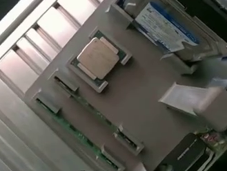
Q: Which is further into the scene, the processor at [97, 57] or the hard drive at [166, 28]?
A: The processor.
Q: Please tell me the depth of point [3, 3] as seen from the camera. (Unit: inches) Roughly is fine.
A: 47 inches.
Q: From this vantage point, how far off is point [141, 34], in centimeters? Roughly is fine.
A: 36 centimeters.
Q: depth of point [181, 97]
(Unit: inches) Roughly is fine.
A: 12 inches.
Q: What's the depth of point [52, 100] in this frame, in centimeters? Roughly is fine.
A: 36 centimeters.
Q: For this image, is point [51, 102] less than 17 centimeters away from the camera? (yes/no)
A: No.
